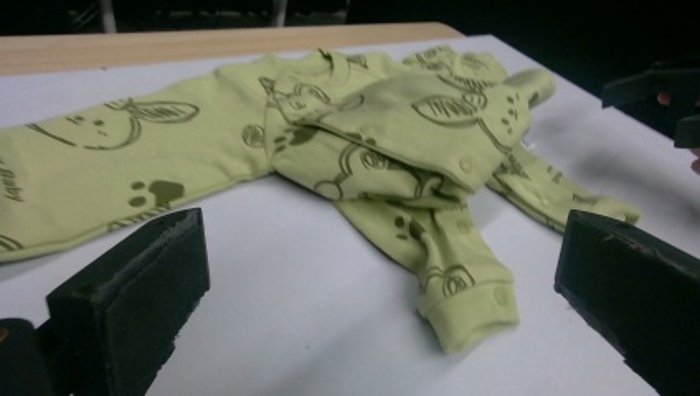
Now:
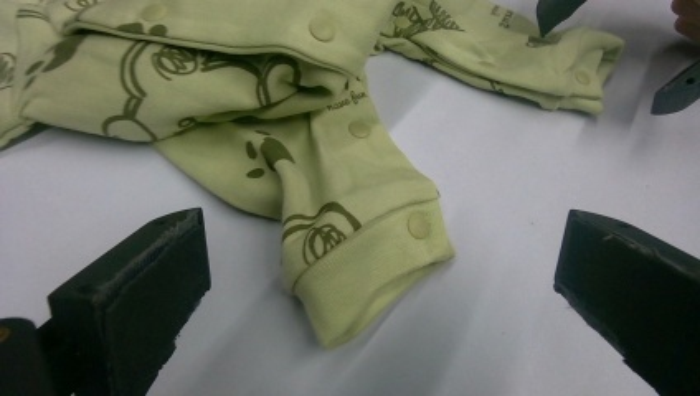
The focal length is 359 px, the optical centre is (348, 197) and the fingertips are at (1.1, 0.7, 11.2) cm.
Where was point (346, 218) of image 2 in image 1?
[468, 276]
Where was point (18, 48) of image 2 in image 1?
[264, 124]
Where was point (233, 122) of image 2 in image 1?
[386, 202]
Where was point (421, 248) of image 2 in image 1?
[501, 310]
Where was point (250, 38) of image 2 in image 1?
[423, 159]
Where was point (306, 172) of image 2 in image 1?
[435, 244]
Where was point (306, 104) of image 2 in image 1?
[438, 203]
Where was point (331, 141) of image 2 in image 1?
[449, 229]
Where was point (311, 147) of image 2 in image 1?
[437, 230]
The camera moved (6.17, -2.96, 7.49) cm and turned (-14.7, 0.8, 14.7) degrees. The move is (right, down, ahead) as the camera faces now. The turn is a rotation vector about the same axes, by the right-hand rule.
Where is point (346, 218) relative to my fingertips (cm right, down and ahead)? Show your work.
Match in image 1: (468, 276)
Lens distortion: small
With the camera's turn undone = (468, 276) rotated by (14.7, -0.8, -14.7) degrees = (465, 152)
Disparity in x = 465 − 346 = 119 px
Pixels from centre = 465 − 348 = 117 px
Depth = (focal length × move right − pixels from centre × move ahead) ÷ disparity = (359 × 6.17 − 117 × 7.49) ÷ 119 = (2215.03 − 876.33) ÷ 119 = 1338.7 ÷ 119 = 11.2 cm
Right of the camera = (x − centre x) × depth ÷ focal length = (346 − 348) × 11.2 ÷ 359 = -0.1 cm
Down from the camera = (y − centre y) × depth ÷ focal length = (218 − 197) × 11.2 ÷ 359 = 0.7 cm
From the fingertips = (right, down, depth) − fingertips = (-0.1, 0.7, 11.2) − (1.1, 0.7, 11.2) = (-1.2, 0.0, 0.0) cm
Between the fingers? yes
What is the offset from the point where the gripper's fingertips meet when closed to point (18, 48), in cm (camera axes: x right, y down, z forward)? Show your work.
Match in image 1: (264, 124)
Lens distortion: small
With the camera's turn undone = (264, 124) rotated by (14.7, -0.8, -14.7) degrees = (222, 49)
Disparity in x = 222 − 18 = 204 px
Pixels from centre = 222 − 348 = -126 px
Depth = (focal length × move right − pixels from centre × move ahead) ÷ disparity = (359 × 6.17 − (-126) × 7.49) ÷ 204 = (2215.03 − (-943.74)) ÷ 204 = 3158.77 ÷ 204 = 15.5 cm
Right of the camera = (x − centre x) × depth ÷ focal length = (18 − 348) × 15.5 ÷ 359 = -14.2 cm
Down from the camera = (y − centre y) × depth ÷ focal length = (48 − 197) × 15.5 ÷ 359 = -6.4 cm
From the fingertips = (right, down, depth) − fingertips = (-14.2, -6.4, 15.5) − (1.1, 0.7, 11.2) = (-15.3, -7.1, 4.3) cm
Between the fingers? no
